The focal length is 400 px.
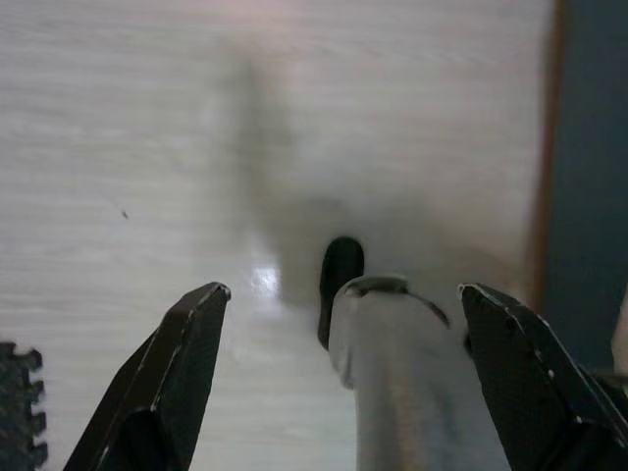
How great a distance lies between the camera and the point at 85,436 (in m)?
0.062

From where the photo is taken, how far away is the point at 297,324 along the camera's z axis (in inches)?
26.26

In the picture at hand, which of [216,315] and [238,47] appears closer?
[216,315]

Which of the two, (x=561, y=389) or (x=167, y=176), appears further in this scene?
(x=167, y=176)

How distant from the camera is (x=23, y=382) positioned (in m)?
0.671

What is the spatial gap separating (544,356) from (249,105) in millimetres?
605

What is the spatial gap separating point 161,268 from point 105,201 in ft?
0.448

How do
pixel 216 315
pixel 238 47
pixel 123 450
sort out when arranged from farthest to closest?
pixel 238 47 → pixel 216 315 → pixel 123 450

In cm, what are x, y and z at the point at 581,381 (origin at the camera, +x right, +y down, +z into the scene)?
(4.7, 2.6, 7.1)

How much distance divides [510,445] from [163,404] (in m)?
0.070

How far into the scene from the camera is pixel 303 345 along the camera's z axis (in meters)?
0.671

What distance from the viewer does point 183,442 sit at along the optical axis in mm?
75

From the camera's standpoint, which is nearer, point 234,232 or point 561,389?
point 561,389

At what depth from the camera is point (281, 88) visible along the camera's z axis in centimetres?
60.7

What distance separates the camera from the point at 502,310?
0.090 m

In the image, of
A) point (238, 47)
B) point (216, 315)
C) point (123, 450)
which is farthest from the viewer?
point (238, 47)

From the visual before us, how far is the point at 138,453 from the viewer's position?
67 millimetres

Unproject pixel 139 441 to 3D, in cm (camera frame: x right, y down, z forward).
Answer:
(-3.0, 3.5, 6.7)

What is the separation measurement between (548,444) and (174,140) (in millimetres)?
638

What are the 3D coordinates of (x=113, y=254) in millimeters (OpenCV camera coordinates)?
(-329, 34, 644)

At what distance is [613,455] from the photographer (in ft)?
0.223

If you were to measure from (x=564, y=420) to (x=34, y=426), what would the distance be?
86.1 centimetres
